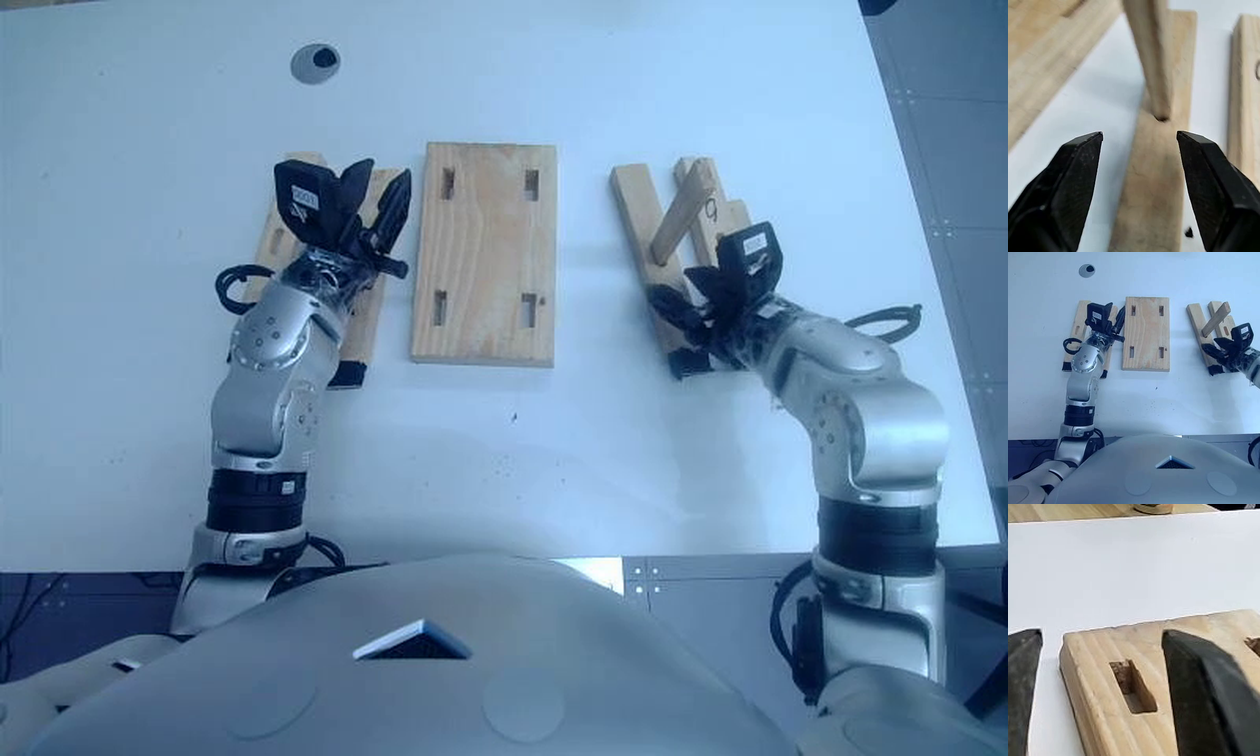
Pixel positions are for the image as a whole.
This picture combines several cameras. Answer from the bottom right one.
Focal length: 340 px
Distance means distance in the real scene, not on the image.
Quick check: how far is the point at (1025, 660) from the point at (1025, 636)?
0.7 cm
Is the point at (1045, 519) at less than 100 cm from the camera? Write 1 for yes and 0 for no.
1
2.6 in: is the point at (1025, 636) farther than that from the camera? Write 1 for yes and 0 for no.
1
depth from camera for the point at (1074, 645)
18.9 cm
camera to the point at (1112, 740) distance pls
14.3 cm
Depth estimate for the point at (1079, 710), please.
17.4 cm
